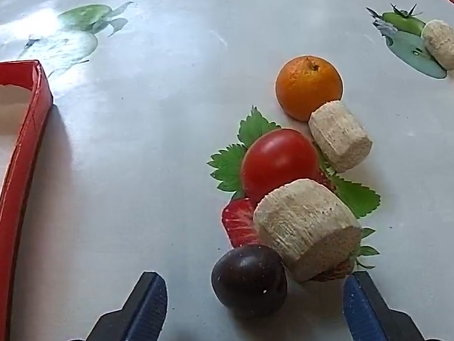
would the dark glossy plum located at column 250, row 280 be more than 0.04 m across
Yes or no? no
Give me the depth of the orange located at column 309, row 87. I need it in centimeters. Around 17.2 cm.
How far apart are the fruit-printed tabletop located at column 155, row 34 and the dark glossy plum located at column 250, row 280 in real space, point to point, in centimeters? Roughly 18.2 cm in a straight line.
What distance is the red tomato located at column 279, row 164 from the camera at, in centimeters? Its depth is about 14.5 cm.
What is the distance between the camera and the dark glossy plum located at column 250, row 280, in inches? 4.6 in from the camera.
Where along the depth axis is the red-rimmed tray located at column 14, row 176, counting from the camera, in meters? 0.125 m.
